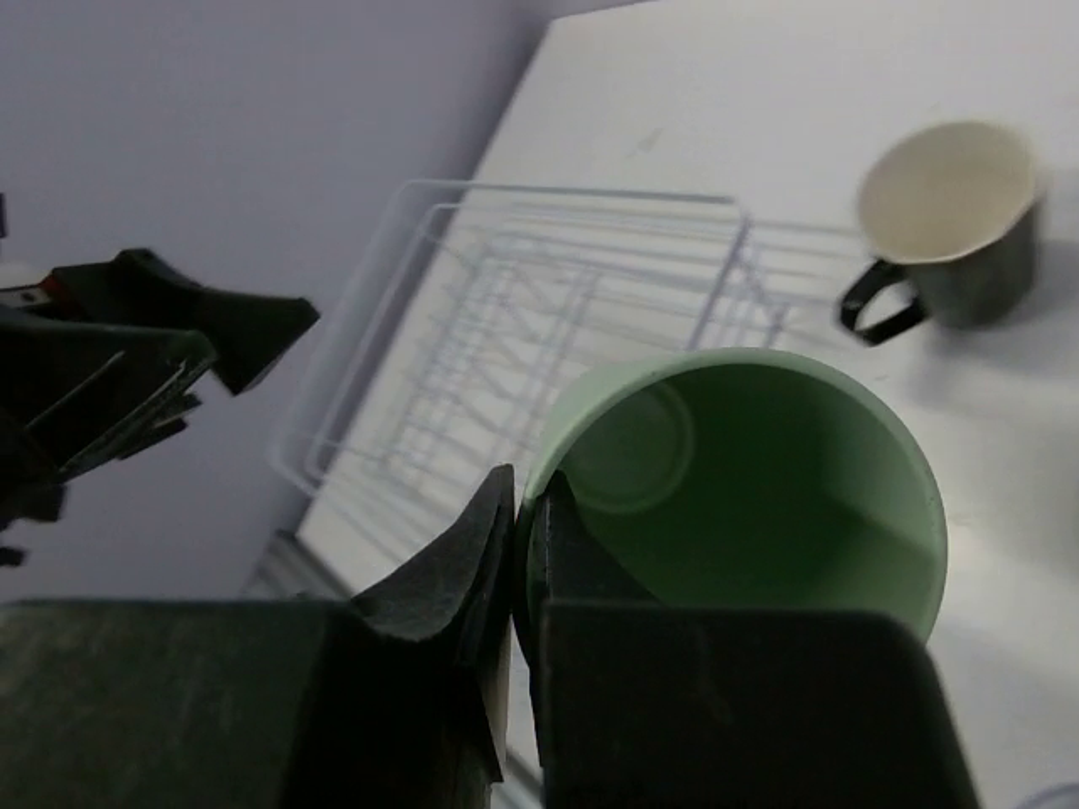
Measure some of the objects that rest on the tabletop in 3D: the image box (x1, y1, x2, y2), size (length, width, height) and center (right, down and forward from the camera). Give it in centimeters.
1. black and white mug: [838, 121, 1042, 346]; [10.9, 7.9, 10.9]; [22.3, -8.1, 37.1] cm

